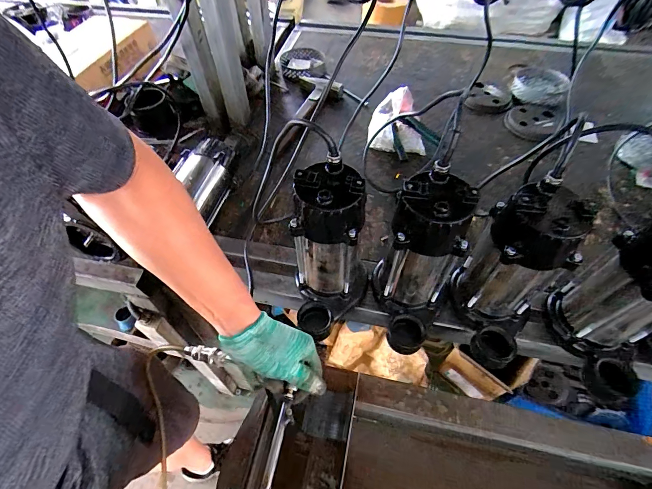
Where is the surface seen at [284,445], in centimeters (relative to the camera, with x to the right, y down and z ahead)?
(-7.1, 34.5, 58.9)

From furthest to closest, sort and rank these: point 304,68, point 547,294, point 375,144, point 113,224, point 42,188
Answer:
1. point 304,68
2. point 375,144
3. point 547,294
4. point 113,224
5. point 42,188

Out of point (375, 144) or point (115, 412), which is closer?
point (115, 412)

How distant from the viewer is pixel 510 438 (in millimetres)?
470

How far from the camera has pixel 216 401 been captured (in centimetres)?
119.9

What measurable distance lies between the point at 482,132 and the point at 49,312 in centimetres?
92.5

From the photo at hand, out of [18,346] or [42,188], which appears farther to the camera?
[42,188]

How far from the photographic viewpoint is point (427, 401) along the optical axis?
47.8 cm

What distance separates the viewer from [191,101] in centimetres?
86.7

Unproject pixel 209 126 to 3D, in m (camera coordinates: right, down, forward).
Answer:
(-0.296, -0.298, 0.870)

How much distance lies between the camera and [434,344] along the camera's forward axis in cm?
122.9

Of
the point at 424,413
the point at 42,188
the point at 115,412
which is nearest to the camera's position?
the point at 42,188

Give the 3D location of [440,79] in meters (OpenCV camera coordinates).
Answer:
(0.356, -0.514, 1.068)

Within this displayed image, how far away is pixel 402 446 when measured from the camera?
0.65 m

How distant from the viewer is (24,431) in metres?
0.25

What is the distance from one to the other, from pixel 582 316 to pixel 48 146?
651 mm

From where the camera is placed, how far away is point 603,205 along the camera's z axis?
0.71 meters

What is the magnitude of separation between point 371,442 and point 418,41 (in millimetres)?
1219

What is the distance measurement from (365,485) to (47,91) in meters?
0.70

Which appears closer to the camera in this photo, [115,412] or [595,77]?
[115,412]

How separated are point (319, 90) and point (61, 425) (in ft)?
2.87

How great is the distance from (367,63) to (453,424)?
3.090 feet

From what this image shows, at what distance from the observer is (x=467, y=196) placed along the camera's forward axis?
0.39 meters
